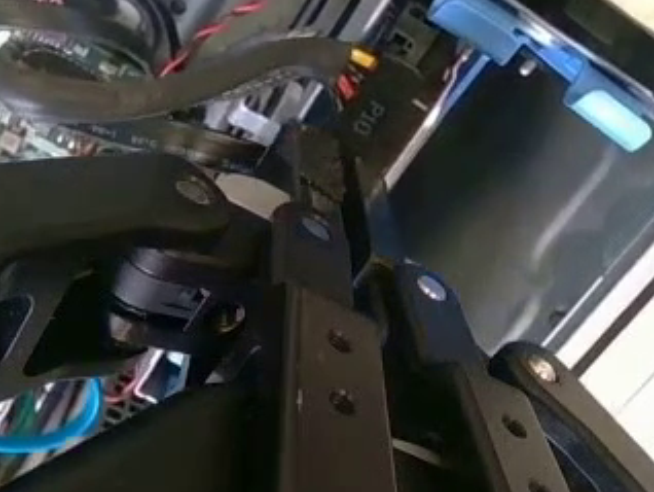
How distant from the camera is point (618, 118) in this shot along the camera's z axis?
0.15 m

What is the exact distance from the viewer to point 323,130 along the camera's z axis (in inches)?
6.25

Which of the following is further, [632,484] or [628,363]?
[628,363]

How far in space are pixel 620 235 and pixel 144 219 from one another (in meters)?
0.11

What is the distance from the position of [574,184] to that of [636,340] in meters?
0.20

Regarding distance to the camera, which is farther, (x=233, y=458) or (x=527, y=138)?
(x=527, y=138)

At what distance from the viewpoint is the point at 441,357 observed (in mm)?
109

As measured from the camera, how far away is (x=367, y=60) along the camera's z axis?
152mm

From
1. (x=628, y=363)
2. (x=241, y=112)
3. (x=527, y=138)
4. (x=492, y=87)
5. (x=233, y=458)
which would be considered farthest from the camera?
(x=628, y=363)

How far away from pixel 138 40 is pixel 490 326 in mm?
161

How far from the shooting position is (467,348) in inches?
4.53

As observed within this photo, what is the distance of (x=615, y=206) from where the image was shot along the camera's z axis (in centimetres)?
18.2

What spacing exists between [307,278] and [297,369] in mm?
22

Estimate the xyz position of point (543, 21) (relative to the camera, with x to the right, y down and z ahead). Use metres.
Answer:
(0.040, -0.041, 0.149)

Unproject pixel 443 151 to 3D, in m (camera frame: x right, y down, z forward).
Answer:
(0.040, -0.033, 0.284)

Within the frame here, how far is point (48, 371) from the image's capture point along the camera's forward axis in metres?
0.10

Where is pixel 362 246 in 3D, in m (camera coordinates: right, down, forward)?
(0.006, 0.000, 0.134)

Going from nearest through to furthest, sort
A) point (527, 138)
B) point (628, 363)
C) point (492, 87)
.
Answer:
point (527, 138) → point (492, 87) → point (628, 363)

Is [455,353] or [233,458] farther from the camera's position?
[455,353]

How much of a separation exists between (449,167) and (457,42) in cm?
12.1

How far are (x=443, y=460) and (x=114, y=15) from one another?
0.23 metres

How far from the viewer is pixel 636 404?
387mm

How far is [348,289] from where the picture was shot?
4.28 inches
